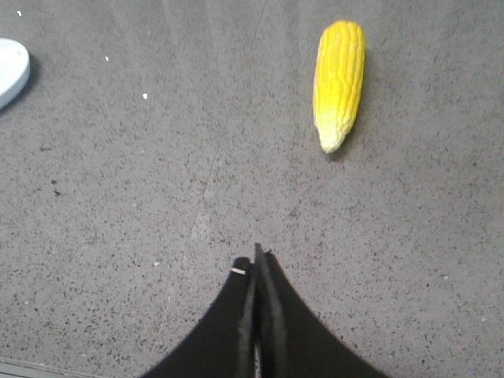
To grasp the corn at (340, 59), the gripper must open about 2 inches.
